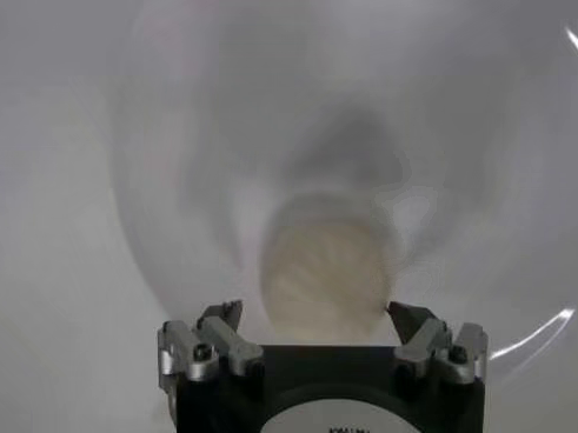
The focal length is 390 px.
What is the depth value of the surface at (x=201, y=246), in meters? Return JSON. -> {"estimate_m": 0.254}
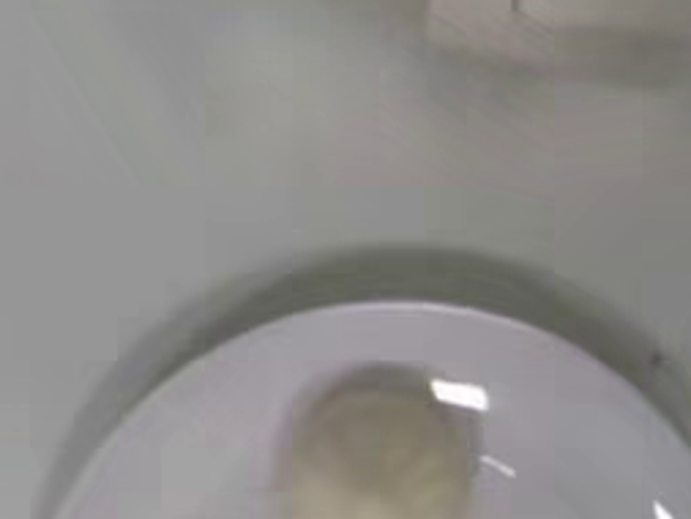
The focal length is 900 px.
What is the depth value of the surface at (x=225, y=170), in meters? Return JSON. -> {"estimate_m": 0.400}
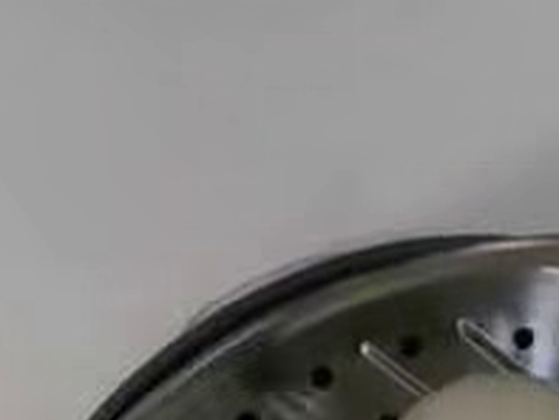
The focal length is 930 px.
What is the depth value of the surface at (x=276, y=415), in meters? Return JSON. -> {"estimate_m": 0.265}
